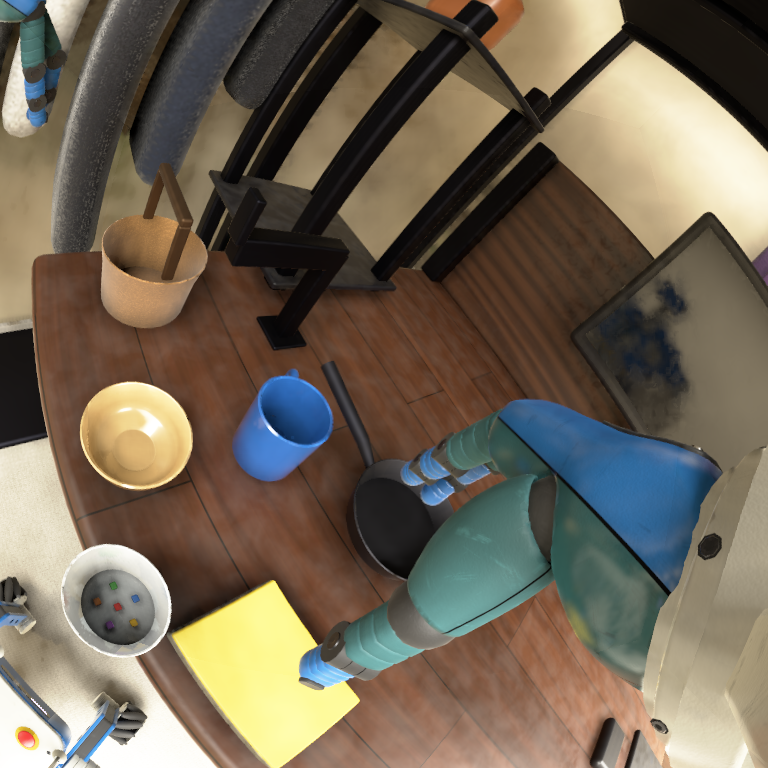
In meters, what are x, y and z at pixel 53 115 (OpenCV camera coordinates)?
(-0.786, -0.638, 0.481)

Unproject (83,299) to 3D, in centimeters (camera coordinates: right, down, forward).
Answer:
(-40.7, -11.4, 38.9)

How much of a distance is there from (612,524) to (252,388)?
49.7 centimetres

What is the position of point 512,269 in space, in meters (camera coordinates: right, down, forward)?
(0.374, -0.333, 1.022)

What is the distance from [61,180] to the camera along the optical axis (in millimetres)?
411

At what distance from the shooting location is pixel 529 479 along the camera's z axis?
0.083m

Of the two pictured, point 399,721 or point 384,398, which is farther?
point 384,398

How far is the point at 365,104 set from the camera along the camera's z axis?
1.038m

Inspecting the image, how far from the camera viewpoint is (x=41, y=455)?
0.765 m

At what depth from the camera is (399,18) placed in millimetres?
438

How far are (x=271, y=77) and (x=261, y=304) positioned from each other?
18.46 inches

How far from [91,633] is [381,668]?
28.4 cm

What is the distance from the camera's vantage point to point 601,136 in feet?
4.665

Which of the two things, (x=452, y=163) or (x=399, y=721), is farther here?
(x=452, y=163)

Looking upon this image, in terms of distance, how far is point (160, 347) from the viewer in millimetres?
437

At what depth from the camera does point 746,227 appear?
1077 millimetres

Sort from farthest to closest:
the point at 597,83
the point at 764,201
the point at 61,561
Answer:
the point at 597,83
the point at 764,201
the point at 61,561

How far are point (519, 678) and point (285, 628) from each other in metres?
0.420

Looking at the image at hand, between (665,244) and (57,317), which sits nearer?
(57,317)

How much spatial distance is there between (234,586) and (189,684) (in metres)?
0.118

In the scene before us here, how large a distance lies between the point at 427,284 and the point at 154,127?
0.850 meters

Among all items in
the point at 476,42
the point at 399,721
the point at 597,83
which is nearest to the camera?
the point at 399,721

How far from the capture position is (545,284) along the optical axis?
97.0cm
